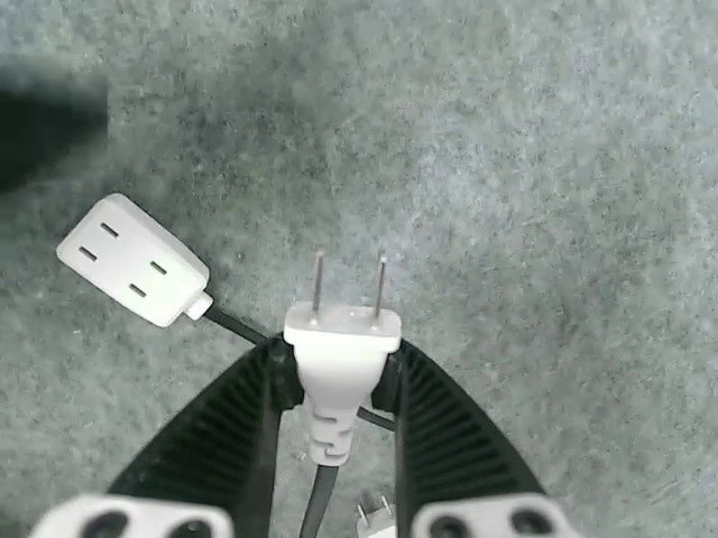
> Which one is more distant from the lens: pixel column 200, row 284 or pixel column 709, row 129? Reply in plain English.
Between pixel column 709, row 129 and pixel column 200, row 284, the one that lies farther from the camera is pixel column 709, row 129.
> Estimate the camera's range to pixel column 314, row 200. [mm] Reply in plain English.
Pixel column 314, row 200 sits 223 mm from the camera.
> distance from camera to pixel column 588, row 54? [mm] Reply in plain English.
Measured from the camera, pixel column 588, row 54 is 225 mm away.
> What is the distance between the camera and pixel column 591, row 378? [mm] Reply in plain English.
The camera depth at pixel column 591, row 378 is 262 mm.
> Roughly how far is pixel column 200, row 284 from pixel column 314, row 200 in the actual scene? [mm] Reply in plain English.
The segment joining pixel column 200, row 284 and pixel column 314, row 200 has a length of 60 mm.
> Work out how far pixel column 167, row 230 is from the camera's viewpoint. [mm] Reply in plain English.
The camera sees pixel column 167, row 230 at a depth of 218 mm.
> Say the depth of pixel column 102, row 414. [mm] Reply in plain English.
The photo places pixel column 102, row 414 at a depth of 232 mm.
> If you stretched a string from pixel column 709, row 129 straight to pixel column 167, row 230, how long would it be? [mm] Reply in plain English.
Pixel column 709, row 129 and pixel column 167, row 230 sit about 254 mm from each other.
